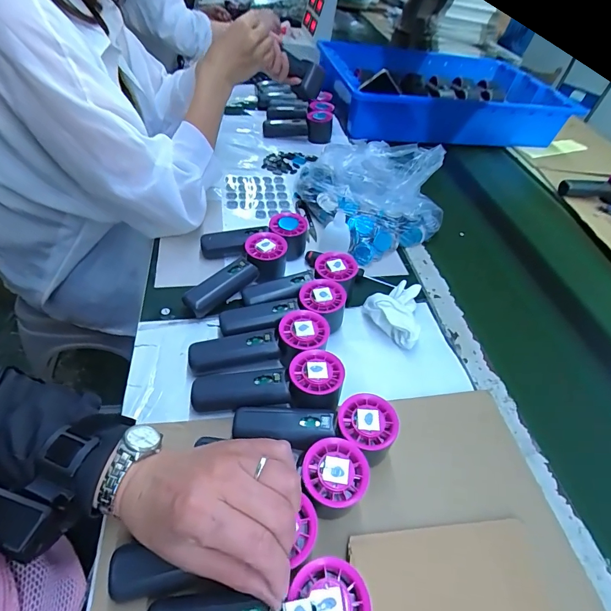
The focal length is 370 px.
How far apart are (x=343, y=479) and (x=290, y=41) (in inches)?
55.28

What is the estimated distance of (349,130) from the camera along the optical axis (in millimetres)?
980

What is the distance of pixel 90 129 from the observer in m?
0.464

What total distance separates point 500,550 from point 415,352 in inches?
8.54

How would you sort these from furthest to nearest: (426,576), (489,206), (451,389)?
(489,206)
(451,389)
(426,576)

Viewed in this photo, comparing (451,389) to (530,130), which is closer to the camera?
(451,389)

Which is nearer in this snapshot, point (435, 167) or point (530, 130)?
point (435, 167)

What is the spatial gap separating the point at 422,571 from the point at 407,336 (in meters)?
0.239

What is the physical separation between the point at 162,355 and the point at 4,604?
23.7 cm

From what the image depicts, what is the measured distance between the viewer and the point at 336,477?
0.317m

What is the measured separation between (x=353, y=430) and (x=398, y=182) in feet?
1.440

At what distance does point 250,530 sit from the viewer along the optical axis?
0.750 feet

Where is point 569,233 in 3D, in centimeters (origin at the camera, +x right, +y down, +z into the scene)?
(66.1, -18.1, 93.7)

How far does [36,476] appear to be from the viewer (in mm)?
276

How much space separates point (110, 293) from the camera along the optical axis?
28.20 inches

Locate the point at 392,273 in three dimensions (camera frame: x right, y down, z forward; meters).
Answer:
(0.136, -0.051, 0.589)

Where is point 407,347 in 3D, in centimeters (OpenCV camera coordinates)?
(12.8, 5.3, 47.3)

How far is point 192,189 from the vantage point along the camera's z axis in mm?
531

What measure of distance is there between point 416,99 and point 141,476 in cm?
90.5

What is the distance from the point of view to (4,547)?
245 mm

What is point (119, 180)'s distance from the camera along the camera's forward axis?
504 mm

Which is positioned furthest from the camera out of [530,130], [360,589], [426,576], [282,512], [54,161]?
[530,130]

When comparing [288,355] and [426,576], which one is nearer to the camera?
[426,576]
